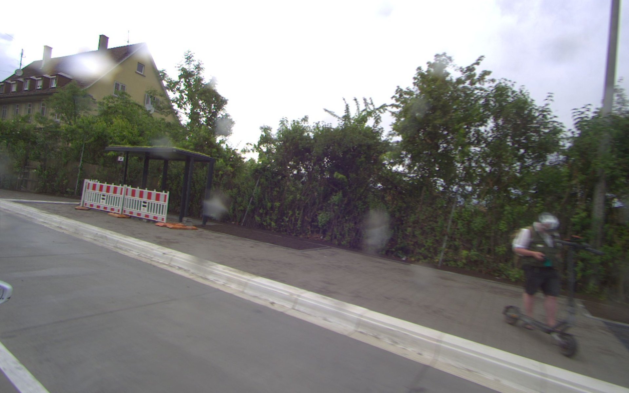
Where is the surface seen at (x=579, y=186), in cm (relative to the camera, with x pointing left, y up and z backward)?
(-617, 42, -757)

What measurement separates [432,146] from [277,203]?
19.6ft

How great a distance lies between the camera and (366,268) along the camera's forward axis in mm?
7585

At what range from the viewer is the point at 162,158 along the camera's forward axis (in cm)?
1570

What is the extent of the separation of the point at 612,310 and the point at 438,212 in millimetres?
4294

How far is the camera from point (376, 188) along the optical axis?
12061 millimetres

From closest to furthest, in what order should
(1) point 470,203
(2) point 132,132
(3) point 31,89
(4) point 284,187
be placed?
(1) point 470,203 → (4) point 284,187 → (2) point 132,132 → (3) point 31,89

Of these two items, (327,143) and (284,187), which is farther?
(284,187)

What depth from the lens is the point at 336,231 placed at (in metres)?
11.0

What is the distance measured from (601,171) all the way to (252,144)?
41.5 ft

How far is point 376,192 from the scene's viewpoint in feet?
39.8

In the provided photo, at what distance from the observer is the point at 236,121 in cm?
1737

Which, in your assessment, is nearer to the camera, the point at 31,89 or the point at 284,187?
the point at 284,187

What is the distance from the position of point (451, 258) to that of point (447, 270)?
0.41 meters

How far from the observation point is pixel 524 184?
843 centimetres

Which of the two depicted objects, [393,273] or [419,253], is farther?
[419,253]

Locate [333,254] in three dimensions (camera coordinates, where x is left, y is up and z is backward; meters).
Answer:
(-0.49, -1.33, -9.00)

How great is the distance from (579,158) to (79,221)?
537 inches

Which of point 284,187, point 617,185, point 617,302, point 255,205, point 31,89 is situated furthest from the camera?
point 31,89

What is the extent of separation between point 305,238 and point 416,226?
3.72 metres

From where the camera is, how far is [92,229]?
8.12m

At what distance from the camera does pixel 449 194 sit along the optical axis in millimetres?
9636

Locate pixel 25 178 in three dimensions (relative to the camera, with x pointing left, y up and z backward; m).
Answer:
(15.28, 1.35, -17.03)
